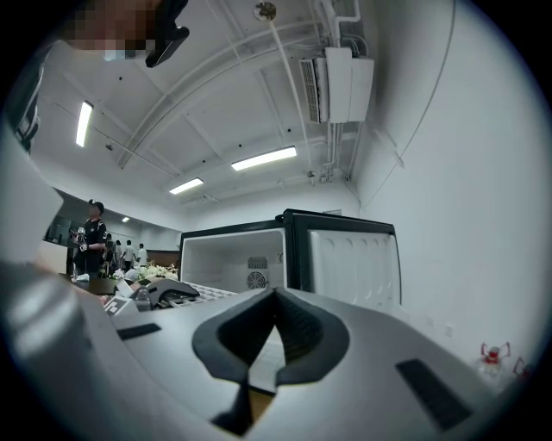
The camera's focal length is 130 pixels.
Prompt: Work out which of point (294, 103) and point (370, 195) is closer to the camera.
1) point (294, 103) 2) point (370, 195)
Response: 1) point (294, 103)

Prompt: Which of these is closer to the viewer: point (161, 236) or point (203, 166)?
1) point (203, 166) 2) point (161, 236)
Response: 1) point (203, 166)

Prompt: Estimate how far from the lens point (200, 234) is.
1) 21 cm 2) 37 cm 3) 11 cm 4) 67 cm
Response: 2) 37 cm

Prompt: Give me the range from the camera to point (207, 154).
1) 60 cm 2) 265 cm 3) 126 cm
Response: 2) 265 cm

Prompt: What's the distance to point (159, 230) from the camera position?
1) 896 cm 2) 609 cm 3) 414 cm 4) 1318 cm
Response: 3) 414 cm

Prompt: Estimate how far point (294, 103) lies from point (200, 234) in the physical scene.
1) 244 cm 2) 115 cm 3) 515 cm 4) 1089 cm
Response: 1) 244 cm

